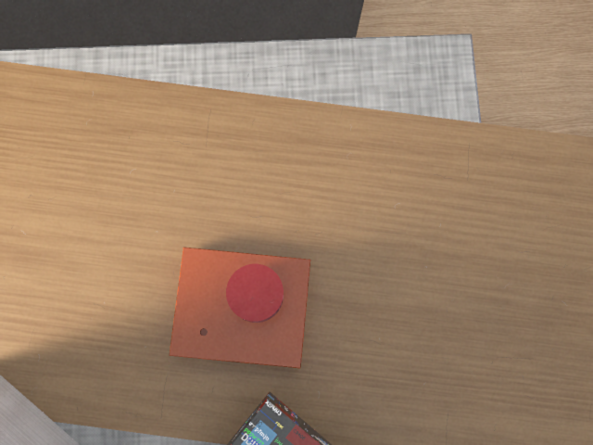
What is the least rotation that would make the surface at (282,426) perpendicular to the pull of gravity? 0°.
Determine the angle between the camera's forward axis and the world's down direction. 11°.
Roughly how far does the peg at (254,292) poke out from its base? 22 millimetres.
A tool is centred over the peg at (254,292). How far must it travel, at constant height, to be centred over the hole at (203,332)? 38 millimetres.
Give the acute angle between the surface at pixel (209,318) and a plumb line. 90°.
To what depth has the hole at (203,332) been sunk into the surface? 3 millimetres.
